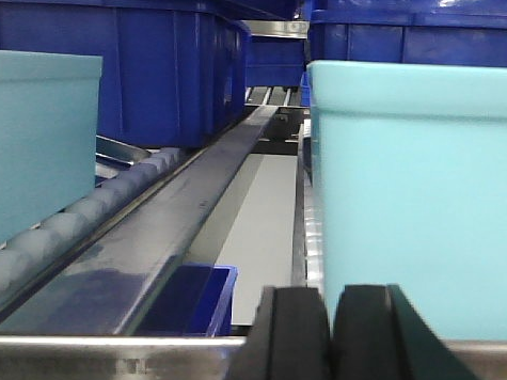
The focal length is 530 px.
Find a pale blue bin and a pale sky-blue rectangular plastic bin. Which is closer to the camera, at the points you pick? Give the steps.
Pale blue bin: pixel (42, 95), depth ≈ 35.7 cm
Pale sky-blue rectangular plastic bin: pixel (500, 191), depth ≈ 21.4 cm
Depths: 21.4 < 35.7
Closer to the camera: pale sky-blue rectangular plastic bin
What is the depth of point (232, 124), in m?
0.803
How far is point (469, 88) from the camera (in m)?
0.198
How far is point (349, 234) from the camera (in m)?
0.223
